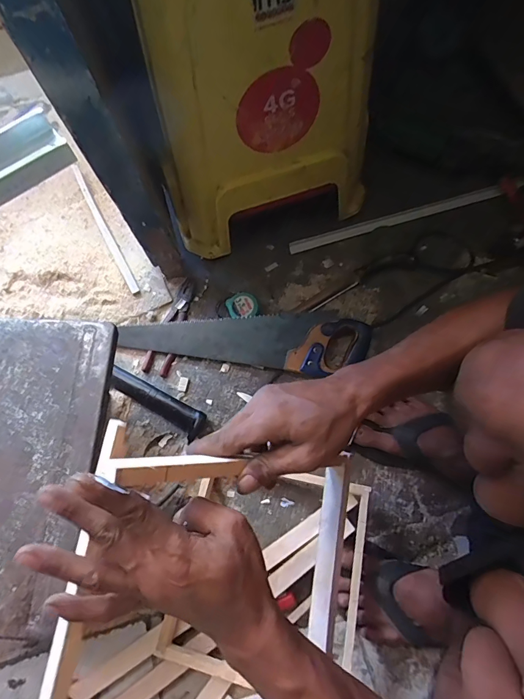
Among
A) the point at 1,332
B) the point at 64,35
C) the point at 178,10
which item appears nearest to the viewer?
the point at 64,35

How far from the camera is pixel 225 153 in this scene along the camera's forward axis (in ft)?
1.802

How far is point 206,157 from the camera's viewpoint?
0.551m

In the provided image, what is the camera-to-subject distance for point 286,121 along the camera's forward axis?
0.543 m

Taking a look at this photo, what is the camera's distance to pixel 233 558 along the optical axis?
27.4 cm

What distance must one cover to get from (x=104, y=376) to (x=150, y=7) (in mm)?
389

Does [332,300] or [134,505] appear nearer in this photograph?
[134,505]

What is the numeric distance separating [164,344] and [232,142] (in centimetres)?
34.5

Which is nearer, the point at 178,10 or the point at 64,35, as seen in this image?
the point at 64,35

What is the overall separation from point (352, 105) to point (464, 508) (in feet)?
2.088

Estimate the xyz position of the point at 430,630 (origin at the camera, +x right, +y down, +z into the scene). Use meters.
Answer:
(0.227, 0.378, 0.521)

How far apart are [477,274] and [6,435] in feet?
2.632

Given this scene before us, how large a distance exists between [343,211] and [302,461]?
0.574 m

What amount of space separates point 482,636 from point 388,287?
54.0 centimetres

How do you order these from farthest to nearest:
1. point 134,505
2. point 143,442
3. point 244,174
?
point 143,442 > point 244,174 > point 134,505

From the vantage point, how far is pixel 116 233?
29.84 inches

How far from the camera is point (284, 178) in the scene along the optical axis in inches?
24.61

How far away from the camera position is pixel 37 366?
455 millimetres

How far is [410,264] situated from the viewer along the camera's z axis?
72.5cm

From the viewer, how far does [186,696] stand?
552 mm

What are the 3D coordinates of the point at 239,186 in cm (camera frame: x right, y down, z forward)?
(-3.6, -25.7, 60.9)

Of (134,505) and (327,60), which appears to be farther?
(327,60)

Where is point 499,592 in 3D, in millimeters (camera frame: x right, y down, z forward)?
(244, 249, 397)
